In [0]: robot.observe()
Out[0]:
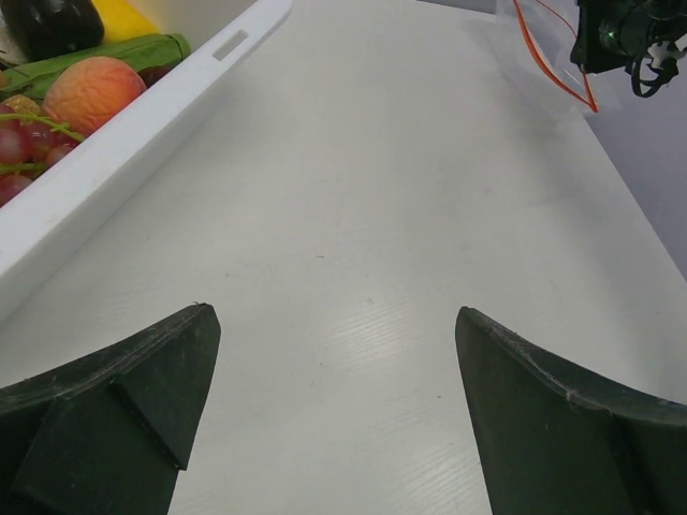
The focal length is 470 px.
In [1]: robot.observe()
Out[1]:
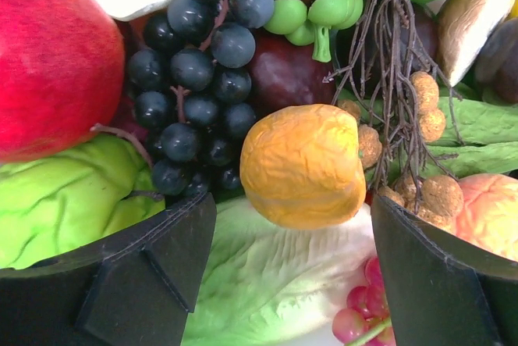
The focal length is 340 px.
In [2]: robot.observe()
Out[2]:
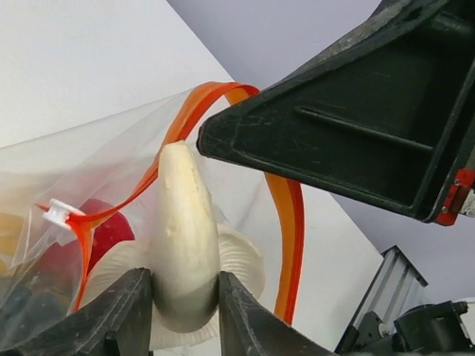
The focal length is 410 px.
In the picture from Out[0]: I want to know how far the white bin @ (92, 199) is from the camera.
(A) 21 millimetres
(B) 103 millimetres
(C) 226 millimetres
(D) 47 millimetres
C
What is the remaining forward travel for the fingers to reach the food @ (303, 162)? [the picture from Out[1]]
6 millimetres.
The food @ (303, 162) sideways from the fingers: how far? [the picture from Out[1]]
Right 5 millimetres.
